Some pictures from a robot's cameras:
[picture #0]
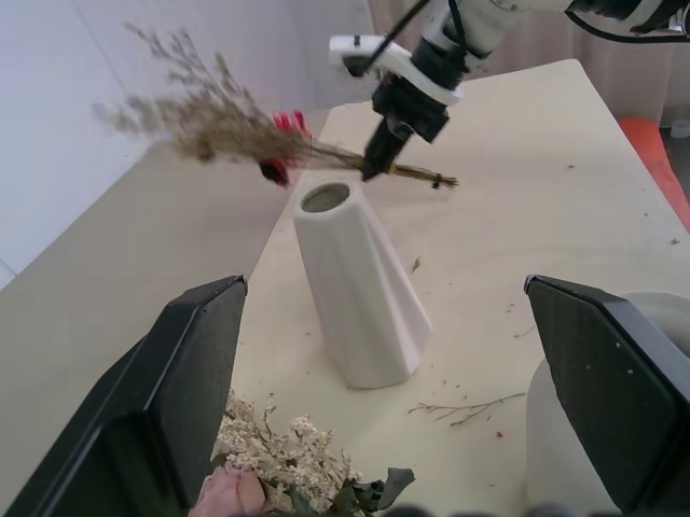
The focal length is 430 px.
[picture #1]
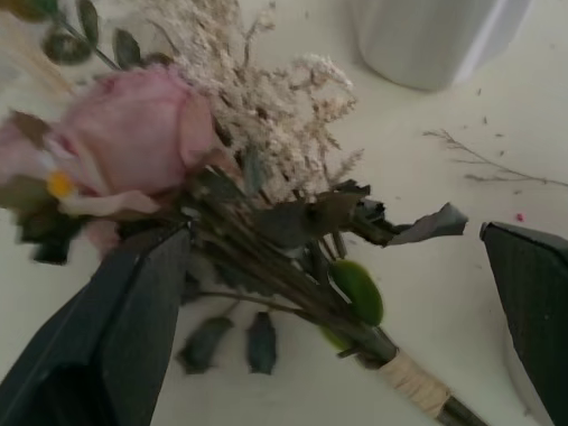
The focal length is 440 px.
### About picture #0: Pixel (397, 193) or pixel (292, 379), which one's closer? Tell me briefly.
Pixel (292, 379), by the look of it.

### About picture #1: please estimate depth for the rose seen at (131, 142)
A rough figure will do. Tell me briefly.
Approximately 5 in.

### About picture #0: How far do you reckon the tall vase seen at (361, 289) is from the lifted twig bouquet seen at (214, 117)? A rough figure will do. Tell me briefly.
roughly 8 in

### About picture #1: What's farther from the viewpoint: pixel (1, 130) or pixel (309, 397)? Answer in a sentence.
The more distant is pixel (309, 397).

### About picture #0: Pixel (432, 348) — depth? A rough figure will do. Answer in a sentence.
Pixel (432, 348) sits about 13 in away.

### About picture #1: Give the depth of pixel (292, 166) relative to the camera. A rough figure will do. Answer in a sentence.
I'd say 5 in.

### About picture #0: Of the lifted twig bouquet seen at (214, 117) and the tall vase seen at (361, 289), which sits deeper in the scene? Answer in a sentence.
The lifted twig bouquet is further.

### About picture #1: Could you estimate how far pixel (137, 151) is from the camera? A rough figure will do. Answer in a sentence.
I'd estimate 5 in.

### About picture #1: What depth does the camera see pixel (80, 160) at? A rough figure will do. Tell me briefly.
Looks like 5 in.

